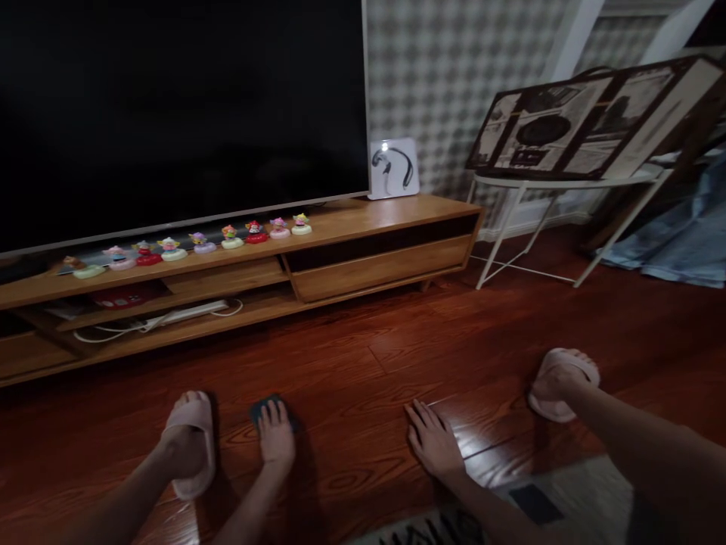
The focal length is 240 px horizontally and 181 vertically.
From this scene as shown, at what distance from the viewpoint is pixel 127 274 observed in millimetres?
483

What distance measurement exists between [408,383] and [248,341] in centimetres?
54.5

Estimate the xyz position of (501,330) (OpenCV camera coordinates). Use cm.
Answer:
(44.8, 25.2, 86.1)

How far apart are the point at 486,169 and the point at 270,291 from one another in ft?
3.031

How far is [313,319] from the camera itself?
88.9 centimetres

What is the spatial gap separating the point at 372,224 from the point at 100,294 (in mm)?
744

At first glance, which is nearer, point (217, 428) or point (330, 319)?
point (217, 428)

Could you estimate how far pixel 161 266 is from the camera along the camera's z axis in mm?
503

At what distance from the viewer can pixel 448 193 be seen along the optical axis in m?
1.150

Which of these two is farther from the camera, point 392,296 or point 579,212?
point 579,212

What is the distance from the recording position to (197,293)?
0.603m

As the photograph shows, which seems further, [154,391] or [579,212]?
[579,212]

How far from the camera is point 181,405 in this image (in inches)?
21.87

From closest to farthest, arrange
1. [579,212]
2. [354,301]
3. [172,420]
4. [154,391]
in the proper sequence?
1. [172,420]
2. [154,391]
3. [354,301]
4. [579,212]

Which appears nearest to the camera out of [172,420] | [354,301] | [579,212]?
[172,420]

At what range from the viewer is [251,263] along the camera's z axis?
0.594 metres

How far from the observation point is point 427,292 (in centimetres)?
102.6

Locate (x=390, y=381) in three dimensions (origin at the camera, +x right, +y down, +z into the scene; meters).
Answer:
(0.073, 0.398, 0.674)

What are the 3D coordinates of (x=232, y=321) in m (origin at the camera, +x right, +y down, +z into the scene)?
(-0.392, 0.193, 0.663)

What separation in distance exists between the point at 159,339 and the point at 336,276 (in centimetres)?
57.1

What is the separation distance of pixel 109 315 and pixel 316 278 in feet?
1.839

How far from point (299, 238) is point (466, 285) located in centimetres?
78.7

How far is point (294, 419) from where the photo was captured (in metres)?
0.576
